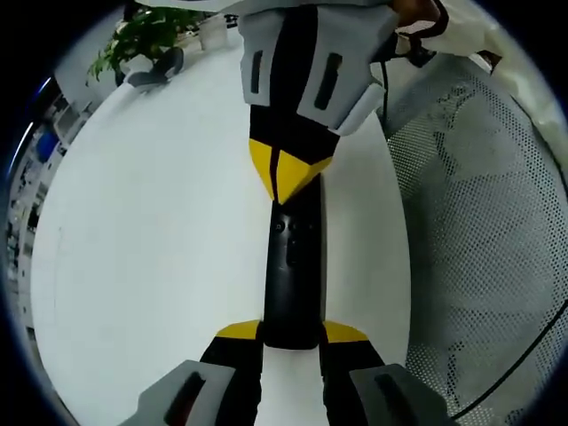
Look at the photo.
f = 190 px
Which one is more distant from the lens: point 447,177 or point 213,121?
point 213,121
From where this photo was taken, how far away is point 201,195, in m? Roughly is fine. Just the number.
0.16
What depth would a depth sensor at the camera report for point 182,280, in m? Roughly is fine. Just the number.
0.13
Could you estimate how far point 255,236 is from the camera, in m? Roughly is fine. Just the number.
0.15
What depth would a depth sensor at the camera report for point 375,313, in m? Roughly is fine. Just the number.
0.13
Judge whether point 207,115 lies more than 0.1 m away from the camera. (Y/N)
Y
